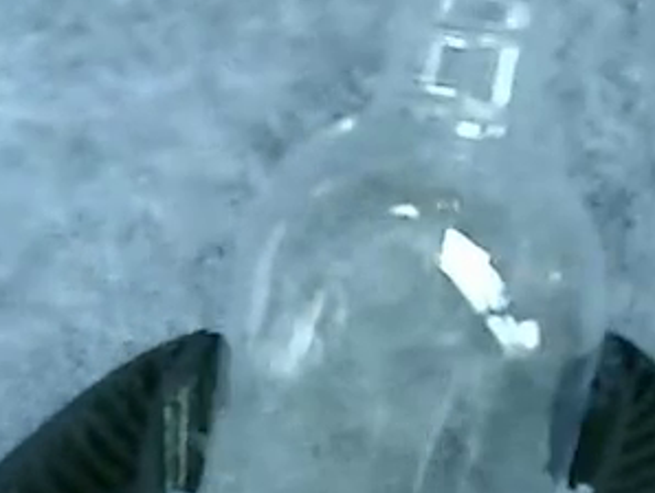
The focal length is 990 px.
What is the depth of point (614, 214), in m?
0.12
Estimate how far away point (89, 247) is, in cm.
12.5
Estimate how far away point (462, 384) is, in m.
0.12
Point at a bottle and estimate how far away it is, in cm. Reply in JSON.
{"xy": [414, 329], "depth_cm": 11.8}
